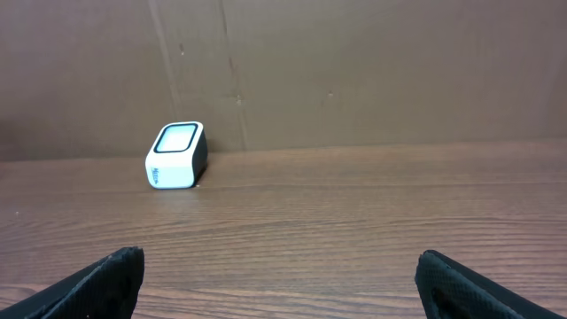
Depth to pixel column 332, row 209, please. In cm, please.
Roughly 41.8 cm.
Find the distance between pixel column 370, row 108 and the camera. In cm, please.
About 57.7 cm.
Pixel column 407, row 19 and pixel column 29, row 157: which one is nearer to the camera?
Pixel column 407, row 19, I think.
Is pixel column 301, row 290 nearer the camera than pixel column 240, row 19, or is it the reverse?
Pixel column 301, row 290, I think.
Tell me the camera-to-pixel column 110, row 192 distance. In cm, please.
It's roughly 53.6 cm from the lens.
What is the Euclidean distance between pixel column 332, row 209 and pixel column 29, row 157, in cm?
Estimated: 79.7 cm.
